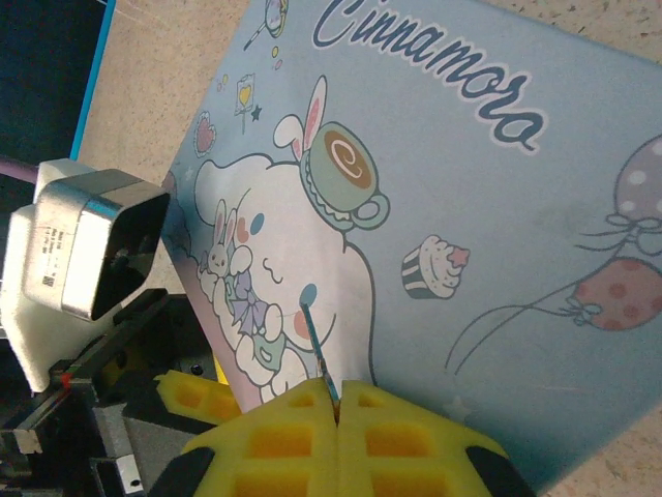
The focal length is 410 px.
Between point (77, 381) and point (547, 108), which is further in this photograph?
point (77, 381)

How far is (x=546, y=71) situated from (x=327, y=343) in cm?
8.1

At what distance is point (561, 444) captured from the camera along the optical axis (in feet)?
0.24

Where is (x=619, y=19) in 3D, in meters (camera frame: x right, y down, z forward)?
(0.099, -0.081, 0.139)

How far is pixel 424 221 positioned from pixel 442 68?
3.7 centimetres

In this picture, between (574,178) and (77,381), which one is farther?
(77,381)

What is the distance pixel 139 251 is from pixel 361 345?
9.3cm

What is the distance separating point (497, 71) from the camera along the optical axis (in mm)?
88

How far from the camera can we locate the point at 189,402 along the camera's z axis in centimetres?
13.5

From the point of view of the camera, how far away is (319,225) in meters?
0.12

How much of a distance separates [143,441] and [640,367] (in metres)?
0.13

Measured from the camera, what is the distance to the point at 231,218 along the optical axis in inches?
5.84

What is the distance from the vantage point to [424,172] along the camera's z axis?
0.10 meters

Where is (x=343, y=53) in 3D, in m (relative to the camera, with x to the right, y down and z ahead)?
(0.003, -0.059, 0.119)

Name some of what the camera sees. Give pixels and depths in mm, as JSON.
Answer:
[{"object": "key", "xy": [319, 352], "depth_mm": 111}, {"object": "pale blue tin", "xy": [464, 206], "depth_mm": 89}]

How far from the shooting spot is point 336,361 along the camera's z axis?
10.7 cm

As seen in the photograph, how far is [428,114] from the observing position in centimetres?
9.8
